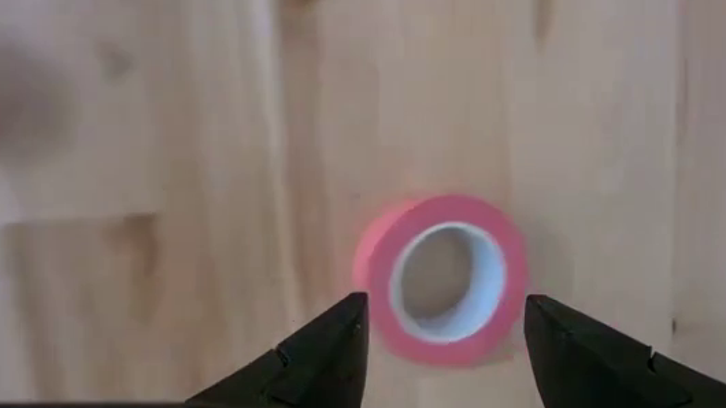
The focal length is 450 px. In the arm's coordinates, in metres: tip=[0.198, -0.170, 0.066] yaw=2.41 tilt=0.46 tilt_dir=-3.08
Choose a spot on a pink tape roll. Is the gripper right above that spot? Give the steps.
Pink tape roll: at (443, 278)
Going straight down, the gripper lands at: (395, 296)
Error right in the image ≈ 0.028 m
Error up in the image ≈ 0.002 m
Image right, in the arm's axes = (cos(yaw), sin(yaw)) = (cos(2.41), sin(2.41)) = (-0.744, 0.668)
Image up, in the arm's axes = (-sin(yaw), cos(yaw)) = (-0.668, -0.744)
Move = error right × image right + error up × image up = 0.028 × (-0.744, 0.668) + 0.002 × (-0.668, -0.744) = (-0.022, 0.017) m
Goal = tip + move = (0.198, -0.170) + (-0.022, 0.017) = (0.176, -0.153) m
Distance to move = √((-0.022)² + 0.017²) = 0.028 m
Lined up (within 0.02 m)? 0.028 ≥ 0.02, so no
